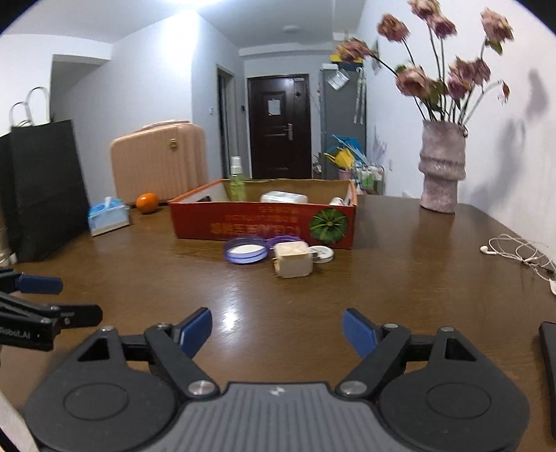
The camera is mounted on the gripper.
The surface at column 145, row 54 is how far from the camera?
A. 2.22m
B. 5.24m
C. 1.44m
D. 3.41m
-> A
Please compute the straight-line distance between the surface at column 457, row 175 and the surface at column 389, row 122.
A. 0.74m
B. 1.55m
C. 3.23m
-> B
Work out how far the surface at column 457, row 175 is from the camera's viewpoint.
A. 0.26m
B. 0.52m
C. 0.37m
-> B
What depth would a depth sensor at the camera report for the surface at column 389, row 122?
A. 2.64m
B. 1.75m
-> B
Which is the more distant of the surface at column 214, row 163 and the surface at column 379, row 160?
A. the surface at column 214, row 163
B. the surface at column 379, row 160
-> A
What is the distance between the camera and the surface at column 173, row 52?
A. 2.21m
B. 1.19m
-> A
